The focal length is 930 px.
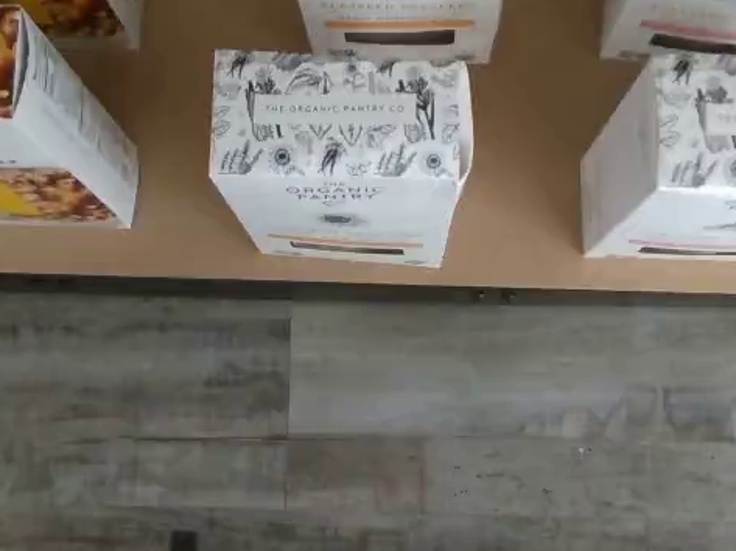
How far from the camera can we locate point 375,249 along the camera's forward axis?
573mm

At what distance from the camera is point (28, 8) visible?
0.59 m

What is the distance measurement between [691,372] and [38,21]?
0.50 meters

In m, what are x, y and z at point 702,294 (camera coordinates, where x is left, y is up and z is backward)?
(-0.233, -0.014, -0.668)

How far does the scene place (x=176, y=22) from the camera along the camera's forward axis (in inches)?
25.72

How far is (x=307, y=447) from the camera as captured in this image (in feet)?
2.17

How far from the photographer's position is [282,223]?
1.714 feet

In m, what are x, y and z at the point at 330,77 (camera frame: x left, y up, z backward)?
(0.018, 0.093, -0.441)

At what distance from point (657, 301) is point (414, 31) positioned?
0.847ft

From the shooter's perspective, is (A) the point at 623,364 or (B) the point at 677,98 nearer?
(B) the point at 677,98

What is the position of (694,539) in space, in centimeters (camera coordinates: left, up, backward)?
(-21.9, -17.7, -64.1)

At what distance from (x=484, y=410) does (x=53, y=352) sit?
12.48 inches

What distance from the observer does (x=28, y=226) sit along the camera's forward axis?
62.5 centimetres

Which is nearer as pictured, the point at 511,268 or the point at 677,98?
the point at 677,98

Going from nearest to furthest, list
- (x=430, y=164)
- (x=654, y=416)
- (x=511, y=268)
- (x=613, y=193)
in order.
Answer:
(x=430, y=164) < (x=613, y=193) < (x=511, y=268) < (x=654, y=416)

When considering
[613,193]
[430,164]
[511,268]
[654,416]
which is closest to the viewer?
[430,164]

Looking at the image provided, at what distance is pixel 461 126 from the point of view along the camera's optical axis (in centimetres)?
44.0

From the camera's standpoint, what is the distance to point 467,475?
0.66 meters

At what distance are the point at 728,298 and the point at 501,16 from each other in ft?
0.82

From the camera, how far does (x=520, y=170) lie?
2.044 ft

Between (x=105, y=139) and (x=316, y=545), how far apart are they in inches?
12.17

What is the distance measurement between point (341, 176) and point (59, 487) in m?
0.36

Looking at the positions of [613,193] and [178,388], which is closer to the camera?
[613,193]
